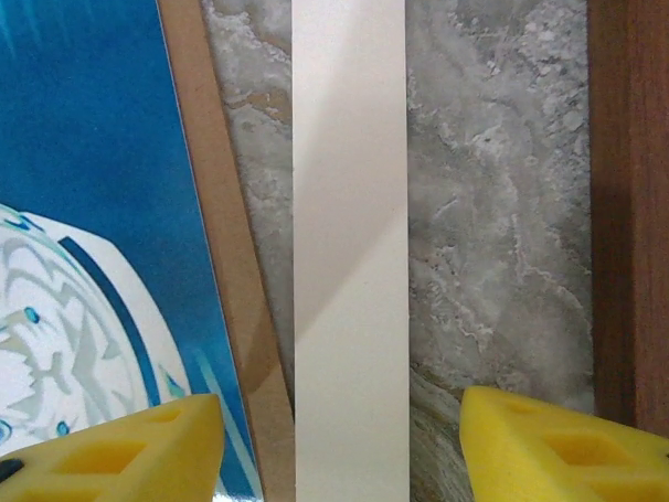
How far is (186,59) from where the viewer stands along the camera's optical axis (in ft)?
0.324

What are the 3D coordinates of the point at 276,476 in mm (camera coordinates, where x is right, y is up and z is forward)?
(-13, -51, 98)

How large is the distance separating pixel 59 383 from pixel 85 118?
0.064m

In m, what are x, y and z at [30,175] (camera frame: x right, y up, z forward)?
(-0.074, 0.018, 0.104)

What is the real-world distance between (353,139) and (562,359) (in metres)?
0.065

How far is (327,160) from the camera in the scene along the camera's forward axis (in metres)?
0.094

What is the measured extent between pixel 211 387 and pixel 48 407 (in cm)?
4.2

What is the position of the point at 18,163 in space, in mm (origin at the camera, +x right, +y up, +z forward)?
(-77, 21, 104)

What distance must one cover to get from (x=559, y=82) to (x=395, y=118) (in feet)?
0.116

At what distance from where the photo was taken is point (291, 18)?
9.7 centimetres

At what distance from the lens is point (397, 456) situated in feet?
0.307

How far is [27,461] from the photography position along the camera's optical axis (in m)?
0.065

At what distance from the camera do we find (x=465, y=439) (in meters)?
0.092

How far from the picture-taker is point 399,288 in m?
0.093

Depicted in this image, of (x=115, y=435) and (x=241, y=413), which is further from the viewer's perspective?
(x=241, y=413)

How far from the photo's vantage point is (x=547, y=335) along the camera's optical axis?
0.092 metres

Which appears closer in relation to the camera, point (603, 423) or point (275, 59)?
point (603, 423)

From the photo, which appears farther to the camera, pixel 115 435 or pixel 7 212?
pixel 7 212

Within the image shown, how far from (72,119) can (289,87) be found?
53 mm

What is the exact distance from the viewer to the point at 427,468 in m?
0.095

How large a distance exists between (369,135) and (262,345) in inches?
2.07
